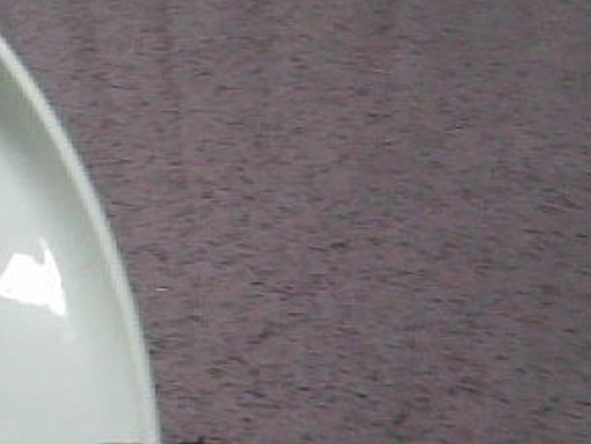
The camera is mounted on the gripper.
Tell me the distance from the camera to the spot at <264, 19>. 629 millimetres.
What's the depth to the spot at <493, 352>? 410 millimetres.
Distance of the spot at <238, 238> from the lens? 465 millimetres.
